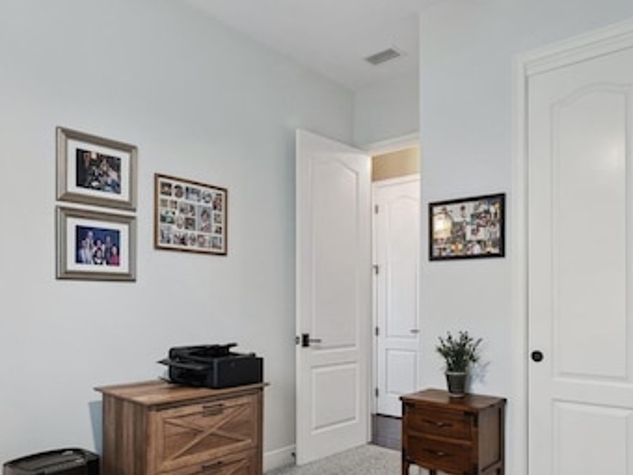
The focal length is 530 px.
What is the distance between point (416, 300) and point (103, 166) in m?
3.63

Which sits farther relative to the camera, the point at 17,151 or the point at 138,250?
the point at 138,250

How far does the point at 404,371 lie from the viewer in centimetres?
568

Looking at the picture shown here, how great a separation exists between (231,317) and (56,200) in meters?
1.41

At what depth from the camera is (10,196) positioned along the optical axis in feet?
8.47

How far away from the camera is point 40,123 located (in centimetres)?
274

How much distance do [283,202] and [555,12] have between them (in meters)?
2.12

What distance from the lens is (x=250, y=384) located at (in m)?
2.92

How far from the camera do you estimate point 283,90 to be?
4.32m

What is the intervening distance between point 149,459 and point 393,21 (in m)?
3.21

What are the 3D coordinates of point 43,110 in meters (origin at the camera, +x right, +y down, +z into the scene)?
(-1.41, -0.64, 2.76)

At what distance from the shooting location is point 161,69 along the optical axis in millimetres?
3408

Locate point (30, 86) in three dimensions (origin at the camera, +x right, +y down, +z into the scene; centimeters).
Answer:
(-145, -75, 273)

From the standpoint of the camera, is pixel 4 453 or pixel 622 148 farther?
pixel 622 148

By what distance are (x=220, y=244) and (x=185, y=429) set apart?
1.42 meters

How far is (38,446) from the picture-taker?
253 centimetres

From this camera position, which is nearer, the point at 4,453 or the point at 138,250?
the point at 4,453

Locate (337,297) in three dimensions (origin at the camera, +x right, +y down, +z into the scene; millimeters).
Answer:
(171, 510, 4360)

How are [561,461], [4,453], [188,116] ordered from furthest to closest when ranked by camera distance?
1. [188,116]
2. [561,461]
3. [4,453]

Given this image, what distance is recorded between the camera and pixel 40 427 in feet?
8.37

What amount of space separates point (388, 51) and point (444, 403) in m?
2.74

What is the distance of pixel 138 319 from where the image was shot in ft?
10.1

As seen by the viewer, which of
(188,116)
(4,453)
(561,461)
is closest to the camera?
(4,453)
